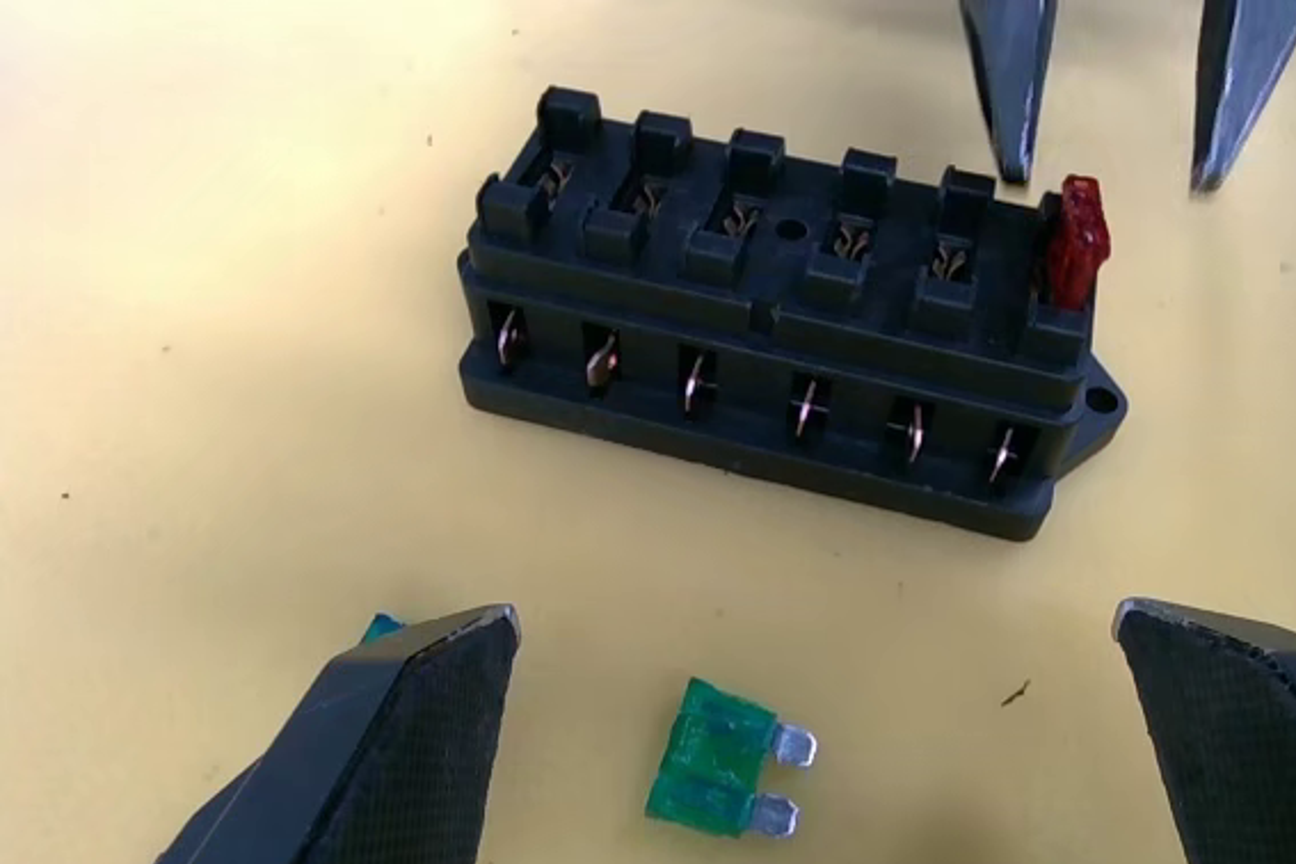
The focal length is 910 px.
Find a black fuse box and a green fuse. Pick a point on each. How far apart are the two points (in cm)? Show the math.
Black fuse box: at (840, 330), depth: about 12.4 cm
Green fuse: at (723, 734), depth: about 11.5 cm
Difference in the image plane: about 5.6 cm
Depth difference = 12.4 - 11.5 = 0.9 cm
Straight-line distance = sqrt(difference in the image plane^2 + depth difference^2) = sqrt(5.6^2 + 0.9^2) = 5.7 cm
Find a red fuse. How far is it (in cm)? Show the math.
Pixel: (1080, 248)
Opposite edges: (1066, 306), (1094, 181)
Span in pixels = sqrt((1094 - 1066)^2 + (306 - 181)^2) = 128 px
Physical span: about 1.8 cm
Depth = focal length * physical span / span in pixels = 910 * 1.8 / 128 = 12.8 cm
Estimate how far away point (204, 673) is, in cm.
12.2
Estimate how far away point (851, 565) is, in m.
0.14
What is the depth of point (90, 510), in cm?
13.5
